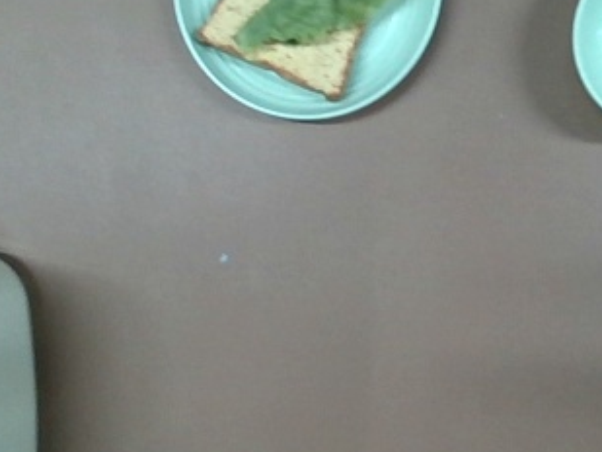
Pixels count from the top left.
What's the z-distance of the surface at (69, 291) from the camera?
From the viewpoint of this photo, the surface at (69, 291) is 62.4 centimetres away.
What distance is the surface at (338, 423) from the camera at?
The distance from the camera to the surface at (338, 423) is 59.7 centimetres.
Is the surface at (117, 326) in excess of 30 centimetres from the lens?
yep
Estimate the real-world distance between the surface at (117, 326) and the surface at (69, 291).
The estimated distance from the surface at (69, 291) to the surface at (117, 326) is 4.9 centimetres.
Depth of the surface at (145, 78) from the viewer?
The surface at (145, 78) sits 60.6 centimetres from the camera.
Is the surface at (316, 123) out past 33 centimetres from the camera?
yep
Find the depth of the surface at (571, 141).
The range from the camera to the surface at (571, 141) is 56.2 centimetres.
